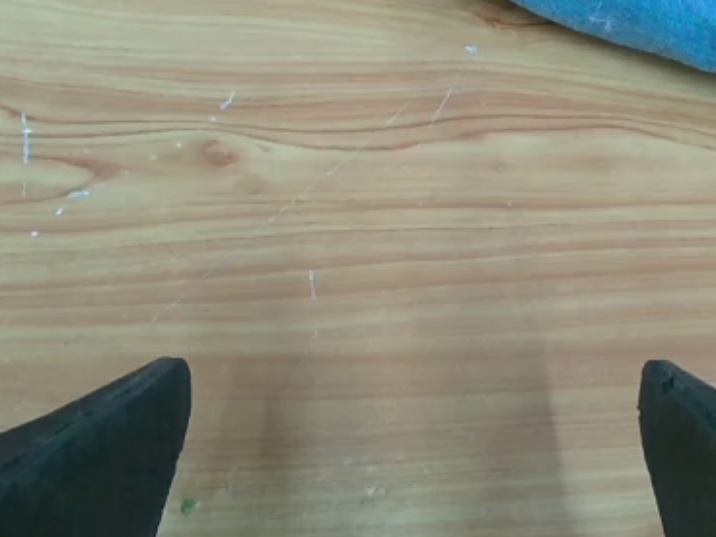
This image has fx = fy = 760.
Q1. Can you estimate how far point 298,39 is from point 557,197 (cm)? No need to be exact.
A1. about 9 cm

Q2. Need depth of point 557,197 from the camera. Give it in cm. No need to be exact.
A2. about 21 cm

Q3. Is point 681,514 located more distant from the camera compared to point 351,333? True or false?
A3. false

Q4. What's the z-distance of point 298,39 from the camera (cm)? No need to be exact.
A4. about 22 cm

